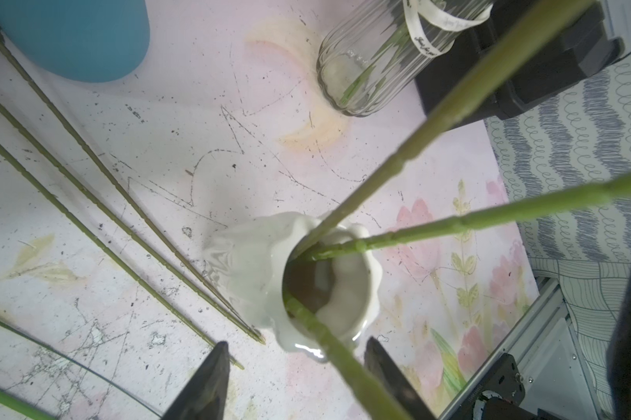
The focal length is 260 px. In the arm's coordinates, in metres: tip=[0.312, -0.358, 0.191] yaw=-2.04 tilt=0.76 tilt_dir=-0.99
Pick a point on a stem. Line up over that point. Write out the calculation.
Stem: at (34, 410)
Spot straight below the gripper: (220, 294)
Error right in the picture ≈ -0.125 m
Error up in the picture ≈ -0.069 m
Picture right, in the arm's axes = (cos(yaw), sin(yaw)) = (cos(-2.04), sin(-2.04)) = (-0.452, -0.892)
Picture up, in the arm's axes = (-sin(yaw), cos(yaw)) = (0.892, -0.452)
Move = error right × picture right + error up × picture up = -0.125 × (-0.452, -0.892) + (-0.069) × (0.892, -0.452) = (-0.005, 0.143) m
Goal = tip + move = (0.312, -0.358) + (-0.005, 0.143) = (0.307, -0.215) m
Length of the move = √((-0.005)² + 0.143²) = 0.143 m
Lined up before moving (within 0.02 m)? 0.143 ≥ 0.02, so no
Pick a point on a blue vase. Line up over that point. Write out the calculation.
Blue vase: at (78, 24)
Spot straight below the gripper: (220, 294)
Error right in the picture ≈ -0.108 m
Error up in the picture ≈ 0.168 m
Picture right, in the arm's axes = (cos(yaw), sin(yaw)) = (cos(-2.04), sin(-2.04)) = (-0.452, -0.892)
Picture up, in the arm's axes = (-sin(yaw), cos(yaw)) = (0.892, -0.452)
Move = error right × picture right + error up × picture up = -0.108 × (-0.452, -0.892) + 0.168 × (0.892, -0.452) = (0.199, 0.020) m
Goal = tip + move = (0.312, -0.358) + (0.199, 0.020) = (0.511, -0.338) m
Length of the move = √(0.199² + 0.020²) = 0.200 m
Lined up before moving (within 0.02 m)? 0.200 ≥ 0.02, so no
